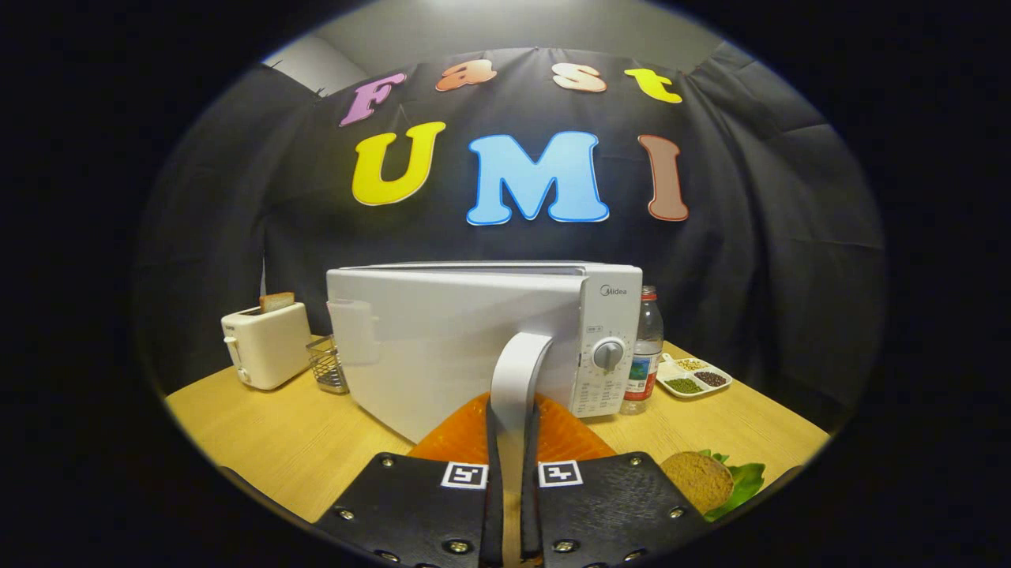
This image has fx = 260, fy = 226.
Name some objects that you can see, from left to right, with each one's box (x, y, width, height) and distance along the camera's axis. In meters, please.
- metal wire basket: [306, 334, 42, 60]; 0.362 m
- yellow letter: [352, 121, 94, 85]; 0.595 m
- blue letter: [467, 132, 142, 94]; 0.554 m
- plastic bottle: [620, 286, 43, 129]; 0.297 m
- white divided plate: [656, 353, 78, 45]; 0.422 m

